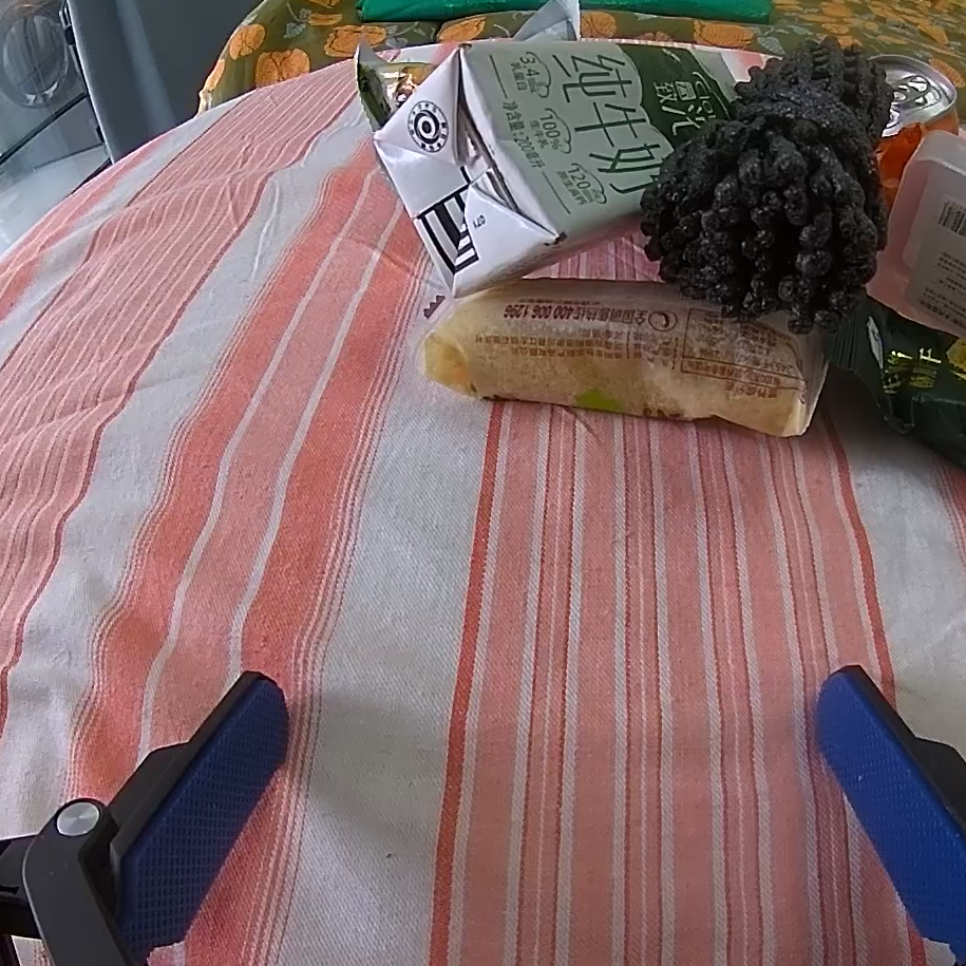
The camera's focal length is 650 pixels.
Give me the width of the tan packet at (628,347), please. (in centimeters) Roughly is fine. Return JSON.
Answer: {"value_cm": 3}
Estimate the camera's range to the tan packet at (628,347). (in centimeters) Roughly is fine. Return JSON.
Answer: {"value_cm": 13}
How much distance lies between the pink-and-white striped cloth at (552,876) and the tan packet at (628,347), point to point (centimeters)? Roughly is fine. Return JSON.
Answer: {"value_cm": 10}
